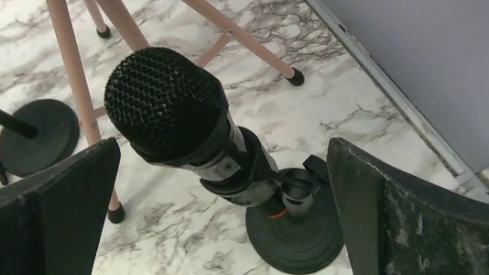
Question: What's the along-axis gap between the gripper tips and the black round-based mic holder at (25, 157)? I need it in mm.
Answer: 164 millimetres.

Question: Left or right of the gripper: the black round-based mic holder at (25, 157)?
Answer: Left.

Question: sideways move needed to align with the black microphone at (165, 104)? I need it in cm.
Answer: Left 2.1 centimetres.

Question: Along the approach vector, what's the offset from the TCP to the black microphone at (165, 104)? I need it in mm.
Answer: 7 millimetres.

